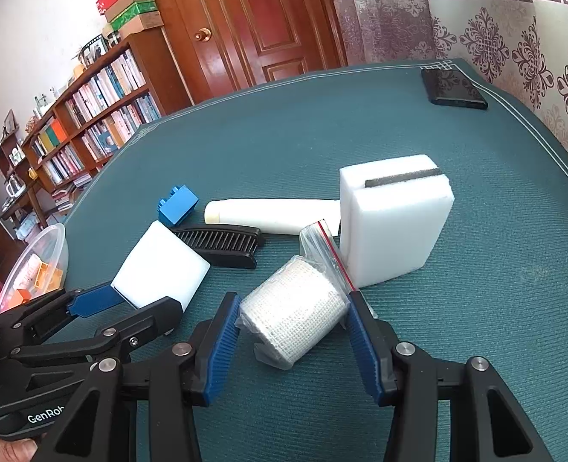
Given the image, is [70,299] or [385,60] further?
[385,60]

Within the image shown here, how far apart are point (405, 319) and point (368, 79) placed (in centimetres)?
37.5

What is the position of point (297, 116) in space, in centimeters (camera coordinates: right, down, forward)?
(1.7, -14.3, 30.6)

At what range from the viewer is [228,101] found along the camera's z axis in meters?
0.46

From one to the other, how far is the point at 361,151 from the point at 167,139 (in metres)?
0.35

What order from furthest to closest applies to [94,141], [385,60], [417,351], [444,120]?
1. [94,141]
2. [385,60]
3. [444,120]
4. [417,351]

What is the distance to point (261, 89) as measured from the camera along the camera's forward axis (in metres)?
0.45

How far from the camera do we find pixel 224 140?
32.0cm

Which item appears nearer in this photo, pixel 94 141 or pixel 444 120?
pixel 444 120

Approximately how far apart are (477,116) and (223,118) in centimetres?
36.4

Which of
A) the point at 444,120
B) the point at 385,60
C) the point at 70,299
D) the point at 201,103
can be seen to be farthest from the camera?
the point at 201,103

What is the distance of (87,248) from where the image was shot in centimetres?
25.9

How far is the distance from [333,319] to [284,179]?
5.56 inches

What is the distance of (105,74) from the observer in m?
0.91

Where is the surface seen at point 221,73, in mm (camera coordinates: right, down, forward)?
(-290, -723, 1027)

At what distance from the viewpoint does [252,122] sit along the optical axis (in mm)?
336

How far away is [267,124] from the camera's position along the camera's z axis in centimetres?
31.5

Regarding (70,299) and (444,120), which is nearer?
(70,299)

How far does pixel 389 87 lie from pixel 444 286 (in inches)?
12.08

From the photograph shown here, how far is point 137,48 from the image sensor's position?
0.76 meters

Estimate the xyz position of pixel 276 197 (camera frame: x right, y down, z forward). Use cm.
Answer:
(-0.6, -2.7, 20.8)

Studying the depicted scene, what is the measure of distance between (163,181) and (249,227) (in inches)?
7.58

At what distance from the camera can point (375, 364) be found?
0.07 metres
